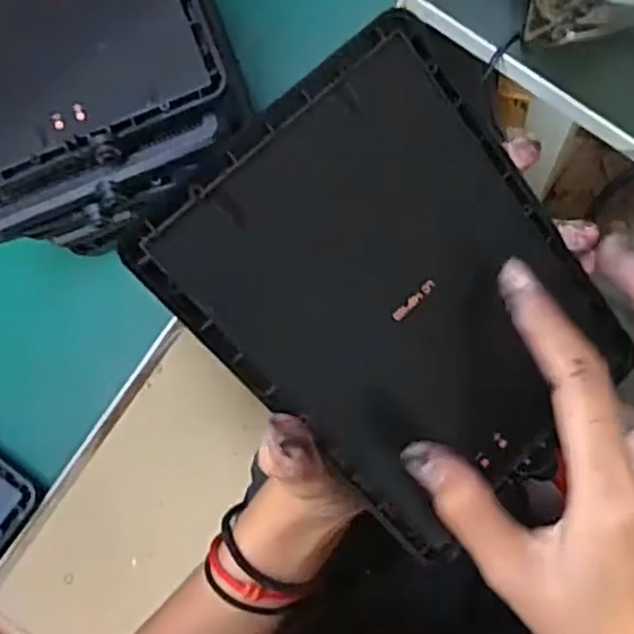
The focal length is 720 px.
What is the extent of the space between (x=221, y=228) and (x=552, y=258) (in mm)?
120

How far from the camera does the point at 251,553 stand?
314mm

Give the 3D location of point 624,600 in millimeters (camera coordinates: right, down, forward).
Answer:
(101, 93, 222)

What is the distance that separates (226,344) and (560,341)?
0.106 metres

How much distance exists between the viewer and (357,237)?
9.60 inches

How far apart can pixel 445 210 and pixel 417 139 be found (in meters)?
0.026

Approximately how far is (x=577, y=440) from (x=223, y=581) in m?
0.177

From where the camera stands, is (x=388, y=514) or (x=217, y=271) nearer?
(x=217, y=271)

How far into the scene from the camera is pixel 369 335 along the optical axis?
25.1 centimetres

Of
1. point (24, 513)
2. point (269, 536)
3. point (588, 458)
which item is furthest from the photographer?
point (24, 513)

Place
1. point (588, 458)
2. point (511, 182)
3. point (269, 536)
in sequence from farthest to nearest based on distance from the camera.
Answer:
point (269, 536), point (511, 182), point (588, 458)

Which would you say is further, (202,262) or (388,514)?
(388,514)

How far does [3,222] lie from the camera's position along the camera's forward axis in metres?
0.347

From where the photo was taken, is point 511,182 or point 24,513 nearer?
point 511,182

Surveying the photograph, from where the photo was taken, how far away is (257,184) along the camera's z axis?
0.228 m

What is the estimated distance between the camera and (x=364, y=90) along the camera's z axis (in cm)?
23.0

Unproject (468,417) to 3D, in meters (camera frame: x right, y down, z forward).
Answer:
(0.058, 0.038, 0.261)

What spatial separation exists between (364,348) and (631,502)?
10.1 cm

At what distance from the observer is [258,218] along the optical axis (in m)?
0.231

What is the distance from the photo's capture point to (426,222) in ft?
0.810

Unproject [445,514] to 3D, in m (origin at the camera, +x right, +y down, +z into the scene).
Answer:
(0.044, 0.066, 0.233)

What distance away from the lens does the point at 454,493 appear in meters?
0.232

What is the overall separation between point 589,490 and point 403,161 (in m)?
0.124
